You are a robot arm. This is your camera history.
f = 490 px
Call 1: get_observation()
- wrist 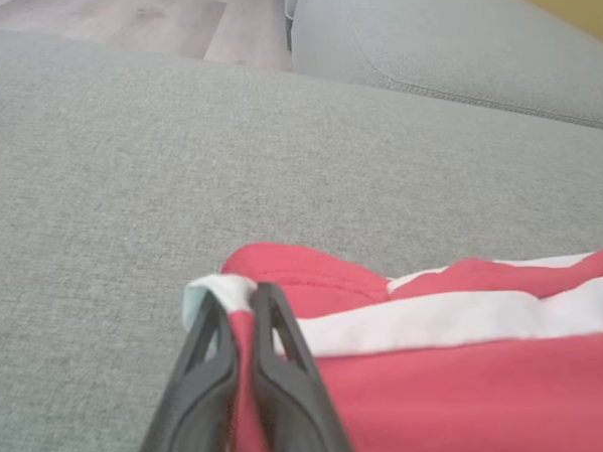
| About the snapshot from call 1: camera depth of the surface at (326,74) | 800 mm |
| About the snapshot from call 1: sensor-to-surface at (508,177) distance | 300 mm |
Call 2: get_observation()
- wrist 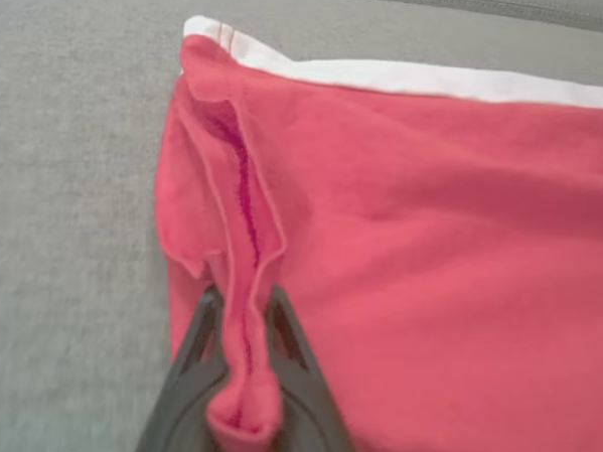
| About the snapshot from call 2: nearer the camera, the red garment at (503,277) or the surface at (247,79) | the red garment at (503,277) |
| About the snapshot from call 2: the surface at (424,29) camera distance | 276 mm |
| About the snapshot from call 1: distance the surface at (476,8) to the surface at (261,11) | 1483 mm |
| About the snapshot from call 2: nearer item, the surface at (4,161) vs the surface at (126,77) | the surface at (4,161) |
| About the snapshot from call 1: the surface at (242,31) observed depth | 1903 mm |
